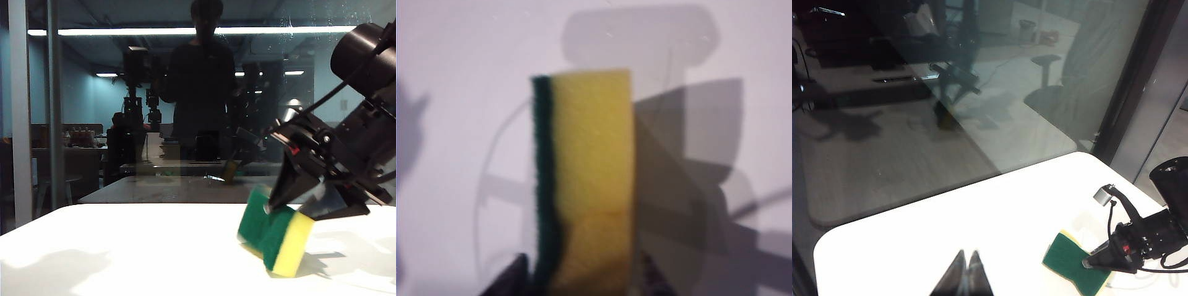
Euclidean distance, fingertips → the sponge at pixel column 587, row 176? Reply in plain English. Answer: Straight-line range from the fingertips to the sponge at pixel column 587, row 176: 2.5 centimetres.
